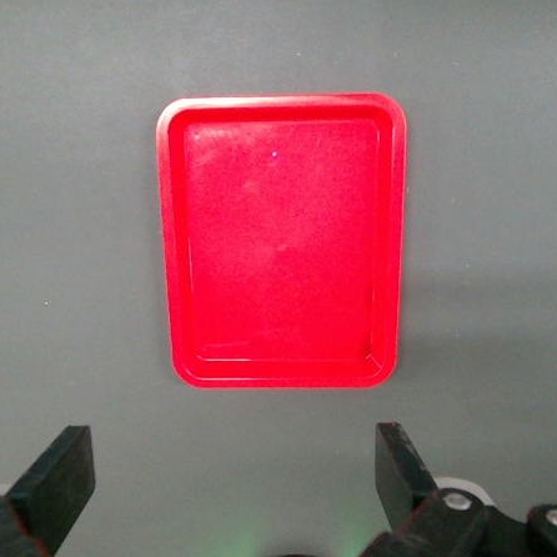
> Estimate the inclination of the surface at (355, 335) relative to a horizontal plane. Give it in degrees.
1 deg
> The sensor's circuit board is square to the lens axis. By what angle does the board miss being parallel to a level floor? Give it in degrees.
14 deg
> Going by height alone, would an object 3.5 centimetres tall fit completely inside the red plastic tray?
Nope
